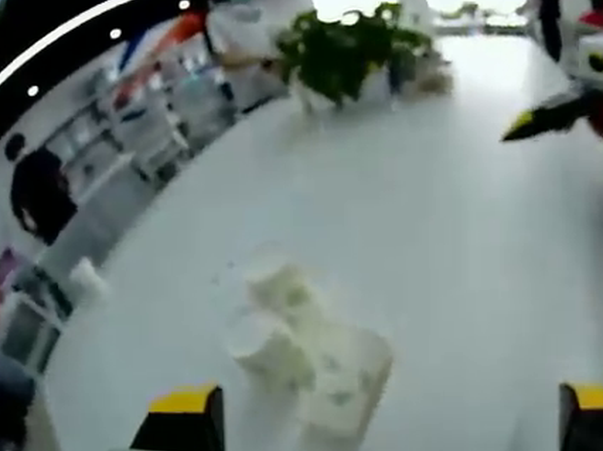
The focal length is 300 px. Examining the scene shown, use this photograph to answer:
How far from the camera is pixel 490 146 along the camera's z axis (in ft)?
1.427

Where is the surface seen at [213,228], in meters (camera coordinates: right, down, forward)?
(-0.176, 0.002, 0.579)

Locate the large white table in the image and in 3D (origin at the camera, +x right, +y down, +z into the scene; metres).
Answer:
(466, 253), at (0.182, 0.029, 0.299)

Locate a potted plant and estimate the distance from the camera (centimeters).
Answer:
(346, 55), 60.8 centimeters

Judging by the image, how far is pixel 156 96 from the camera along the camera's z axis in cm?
417.9

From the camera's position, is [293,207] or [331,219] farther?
[293,207]

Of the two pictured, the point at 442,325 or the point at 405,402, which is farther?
the point at 442,325

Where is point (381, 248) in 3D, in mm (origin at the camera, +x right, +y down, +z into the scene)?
(98, 27, 359)

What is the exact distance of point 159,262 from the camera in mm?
588

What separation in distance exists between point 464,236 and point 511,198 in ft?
0.327

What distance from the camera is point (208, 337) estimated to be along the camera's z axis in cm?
37.1

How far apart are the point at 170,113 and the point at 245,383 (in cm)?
289.9

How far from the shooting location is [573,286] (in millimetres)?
206

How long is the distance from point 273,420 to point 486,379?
8.03 inches

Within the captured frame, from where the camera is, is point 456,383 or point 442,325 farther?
point 442,325

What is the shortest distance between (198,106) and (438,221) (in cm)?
266.2

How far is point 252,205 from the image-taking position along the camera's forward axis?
22.57 inches

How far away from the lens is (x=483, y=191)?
0.361 meters

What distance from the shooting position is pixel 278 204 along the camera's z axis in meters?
0.536
